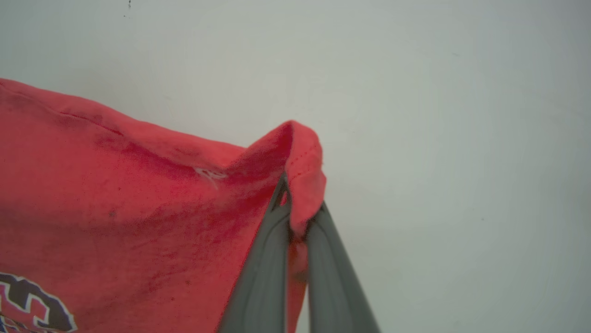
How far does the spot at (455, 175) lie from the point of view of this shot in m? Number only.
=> 0.286
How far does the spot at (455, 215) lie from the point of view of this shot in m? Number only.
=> 0.302
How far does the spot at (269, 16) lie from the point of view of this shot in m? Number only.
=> 0.265
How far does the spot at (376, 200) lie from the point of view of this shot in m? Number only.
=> 0.313
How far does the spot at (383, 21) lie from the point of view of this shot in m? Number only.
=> 0.251
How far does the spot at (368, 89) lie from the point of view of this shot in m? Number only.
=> 0.272
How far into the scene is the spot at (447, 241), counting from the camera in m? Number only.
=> 0.315
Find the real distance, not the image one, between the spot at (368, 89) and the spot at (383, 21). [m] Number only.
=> 0.075
